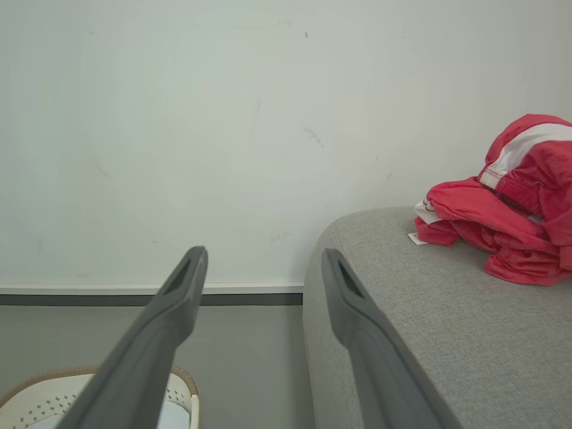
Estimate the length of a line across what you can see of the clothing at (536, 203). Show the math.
Real span ≈ 17.1 cm
Endpoints: (504, 280), (571, 122)
Span in pixels = √((571 - 504)² + (280 - 122)²) = 172 px
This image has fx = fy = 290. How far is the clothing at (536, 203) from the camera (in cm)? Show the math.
Depth = focal length × real span / span in pixels = 290 × 17.1 / 172 = 28.8 cm
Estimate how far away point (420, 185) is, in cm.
59.9
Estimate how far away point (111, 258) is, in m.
0.71
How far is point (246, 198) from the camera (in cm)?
62.3
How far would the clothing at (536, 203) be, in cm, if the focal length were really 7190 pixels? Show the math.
Depth = focal length × real span / span in pixels = 7190 × 17.1 / 172 = 714.8 cm
